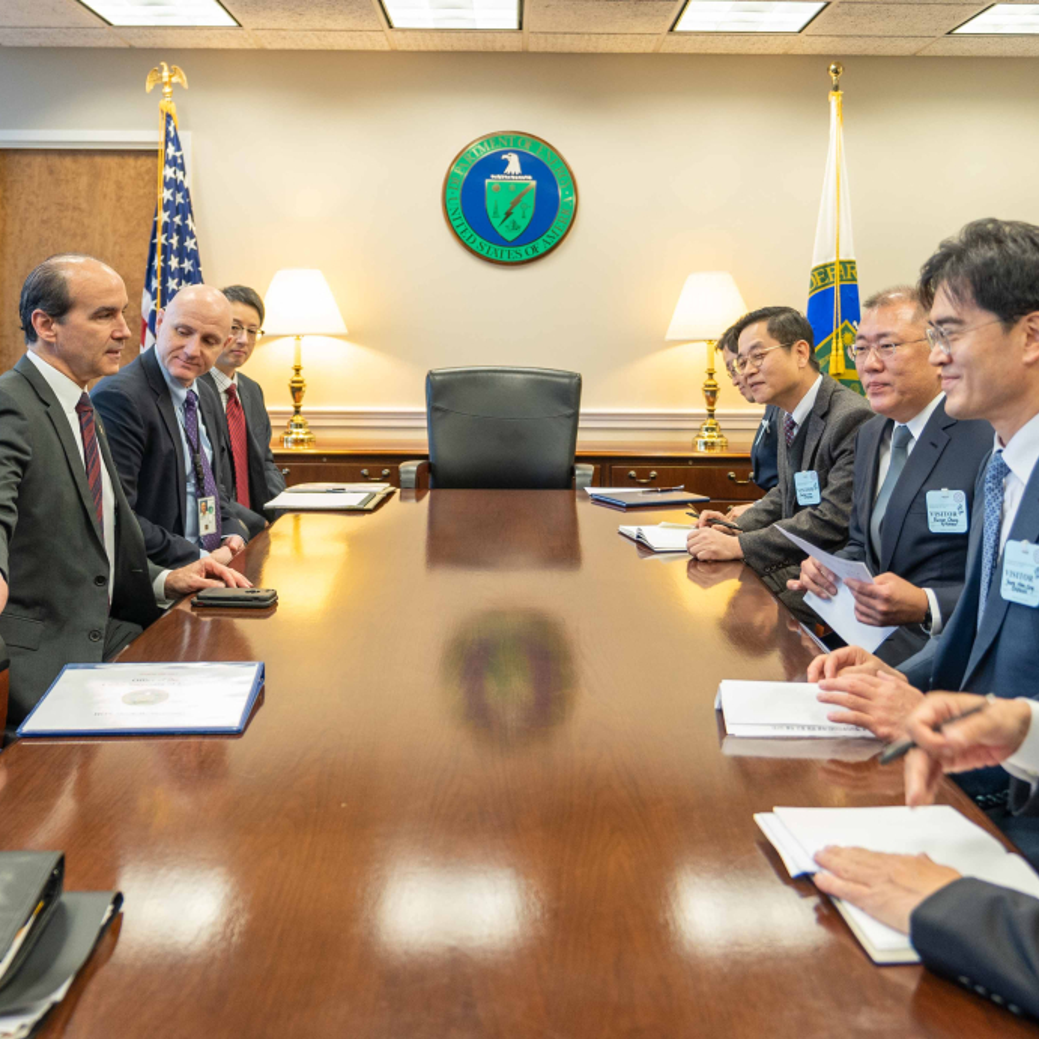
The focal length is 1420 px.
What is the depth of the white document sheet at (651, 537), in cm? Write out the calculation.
Edge pixels: (618, 531), (692, 531)
Actual size across the view ≈ 19.7 cm
Size in pixels = 692 − 618 = 74 px
Depth = focal length × actual size / size in pixels = 1420 × 19.7 / 74 = 378.0 cm
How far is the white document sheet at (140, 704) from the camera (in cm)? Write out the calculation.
Edge pixels: (38, 701), (258, 697)
Actual size across the view ≈ 30.4 cm
Size in pixels = √((258 − 38)² + (701 − 697)²) = 220 px
Depth = focal length × actual size / size in pixels = 1420 × 30.4 / 220 = 196.2 cm
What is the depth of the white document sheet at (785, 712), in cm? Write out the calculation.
Edge pixels: (725, 729), (872, 732)
Actual size across the view ≈ 19.2 cm
Size in pixels = √((872 − 725)² + (732 − 729)²) = 147 px
Depth = focal length × actual size / size in pixels = 1420 × 19.2 / 147 = 185.5 cm
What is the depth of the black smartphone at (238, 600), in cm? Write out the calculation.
Edge pixels: (191, 599), (277, 598)
Actual size across the view ≈ 17.4 cm
Size in pixels = √((277 − 191)² + (599 − 598)²) = 86 px
Depth = focal length × actual size / size in pixels = 1420 × 17.4 / 86 = 287.3 cm
